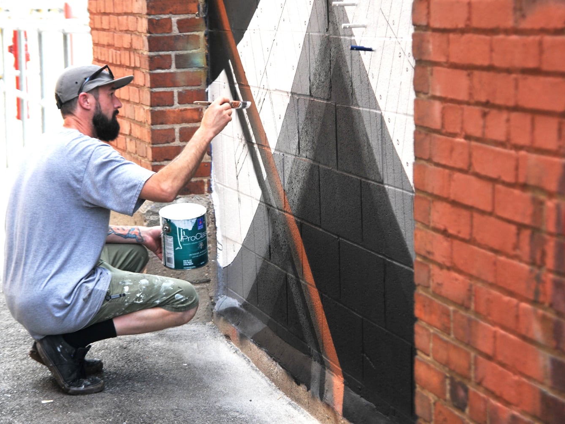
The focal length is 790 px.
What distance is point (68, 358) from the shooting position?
388cm

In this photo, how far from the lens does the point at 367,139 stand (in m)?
3.14

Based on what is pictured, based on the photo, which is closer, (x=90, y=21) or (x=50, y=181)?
(x=50, y=181)

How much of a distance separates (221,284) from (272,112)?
1.41 meters

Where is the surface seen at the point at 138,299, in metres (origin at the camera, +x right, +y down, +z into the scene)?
(-0.70, 0.43, 3.89)

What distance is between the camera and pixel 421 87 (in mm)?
2254

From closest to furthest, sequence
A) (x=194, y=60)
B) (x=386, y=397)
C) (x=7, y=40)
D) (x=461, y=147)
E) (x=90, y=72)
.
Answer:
(x=461, y=147), (x=386, y=397), (x=90, y=72), (x=194, y=60), (x=7, y=40)

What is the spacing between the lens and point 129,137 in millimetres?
5144

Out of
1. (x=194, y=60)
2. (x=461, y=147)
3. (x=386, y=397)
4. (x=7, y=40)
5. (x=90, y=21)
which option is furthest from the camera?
(x=7, y=40)

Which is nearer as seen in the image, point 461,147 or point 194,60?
point 461,147

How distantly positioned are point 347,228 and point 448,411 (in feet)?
3.91

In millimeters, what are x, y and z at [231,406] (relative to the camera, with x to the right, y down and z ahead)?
(-243, 931, 3795)

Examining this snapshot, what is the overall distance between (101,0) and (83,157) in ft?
6.77

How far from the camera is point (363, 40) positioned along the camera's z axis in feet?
10.1

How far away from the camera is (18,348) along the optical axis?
4.56m

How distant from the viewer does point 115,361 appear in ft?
14.2

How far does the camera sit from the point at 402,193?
2.95m

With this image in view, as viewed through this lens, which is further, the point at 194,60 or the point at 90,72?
the point at 194,60

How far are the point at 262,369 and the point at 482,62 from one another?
8.66 feet

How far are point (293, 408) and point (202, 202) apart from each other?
4.96ft

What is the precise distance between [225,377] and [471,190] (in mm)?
2394

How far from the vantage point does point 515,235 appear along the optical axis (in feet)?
6.42

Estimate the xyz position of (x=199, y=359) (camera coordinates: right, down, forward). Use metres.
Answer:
(-0.46, 0.82, 4.40)
